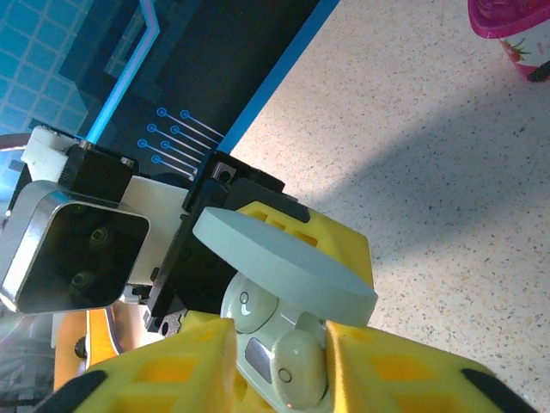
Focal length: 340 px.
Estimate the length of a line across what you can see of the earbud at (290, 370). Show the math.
Physical size ≈ 1.5 cm
Edges: (271, 372), (324, 367)
Size in pixels = sqrt((324 - 271)^2 + (372 - 367)^2) = 53 px
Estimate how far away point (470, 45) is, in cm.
36.9
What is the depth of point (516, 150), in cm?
30.3
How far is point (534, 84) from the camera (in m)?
0.31
